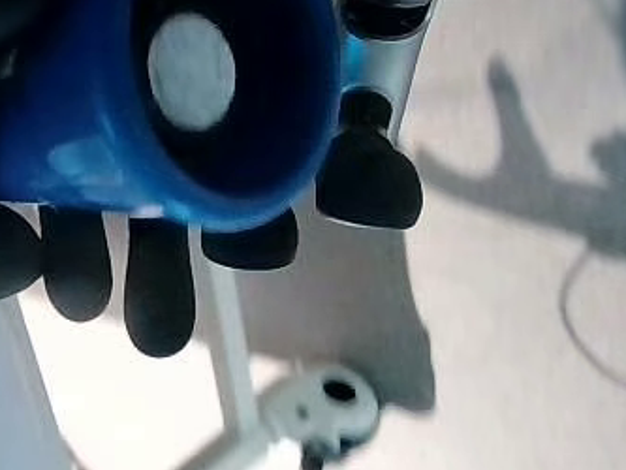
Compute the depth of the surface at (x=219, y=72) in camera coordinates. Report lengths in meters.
0.067 m

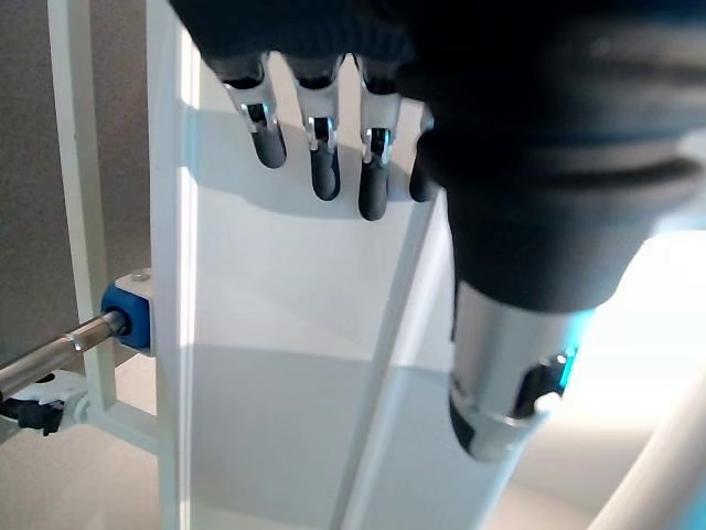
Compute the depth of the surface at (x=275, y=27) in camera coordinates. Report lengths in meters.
0.067 m

